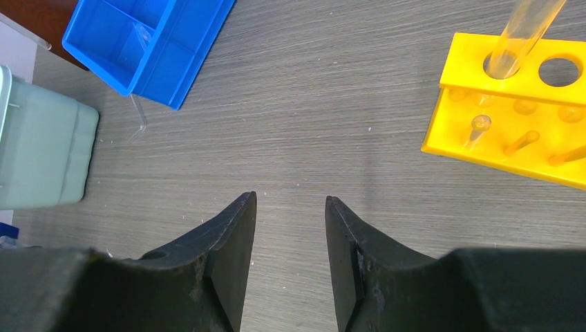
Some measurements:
Toward the yellow holed rack near (535, 136) in the image: is the blue bin near (145, 66) moved up or down? Answer: Down.
In the wrist camera image, does the yellow holed rack near (535, 136) need to be moved right or left to be at the blue bin near (145, 66)? Answer: Left.
Depth from the camera, the blue bin near (145, 66) as reference: is the yellow holed rack near (535, 136) closer or farther? Answer: Closer.
